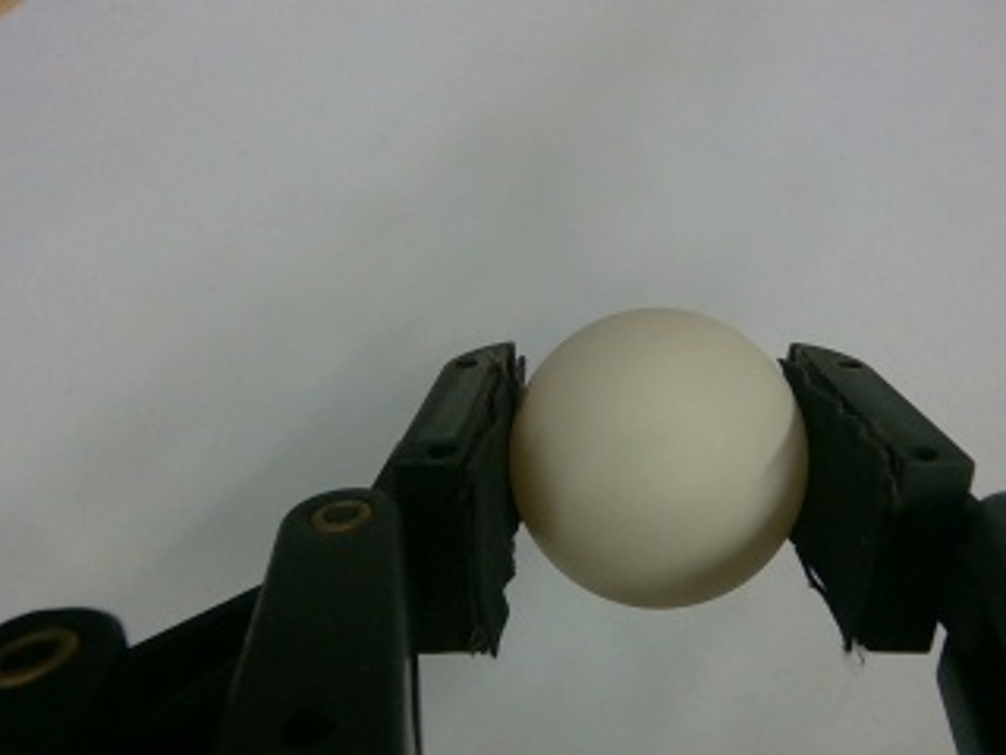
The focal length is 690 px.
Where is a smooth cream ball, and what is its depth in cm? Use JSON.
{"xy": [658, 457], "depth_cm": 8.2}
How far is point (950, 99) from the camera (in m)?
0.23
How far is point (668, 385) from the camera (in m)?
0.08
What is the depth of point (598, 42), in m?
0.23
